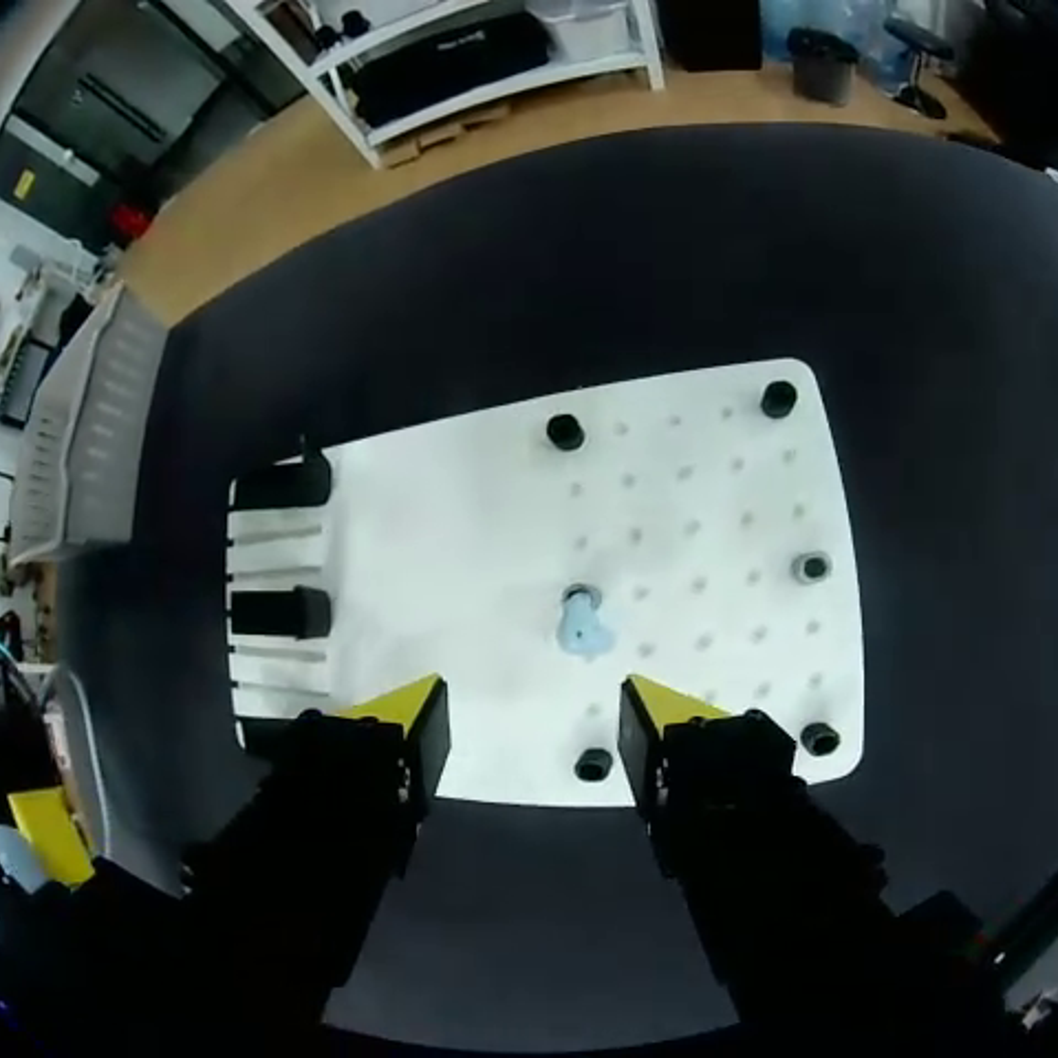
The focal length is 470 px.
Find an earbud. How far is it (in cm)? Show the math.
Position in the image: (583, 627)
Opposite edges: (586, 585), (586, 657)
Span in pixels = 657 − 585 = 72 px
Actual span ≈ 2.6 cm
Distance = focal length × actual span ÷ span in pixels = 470 × 2.6 ÷ 72 = 17.0 cm
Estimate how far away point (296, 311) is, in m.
0.250
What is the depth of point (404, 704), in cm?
8.6
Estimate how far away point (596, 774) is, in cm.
14.3
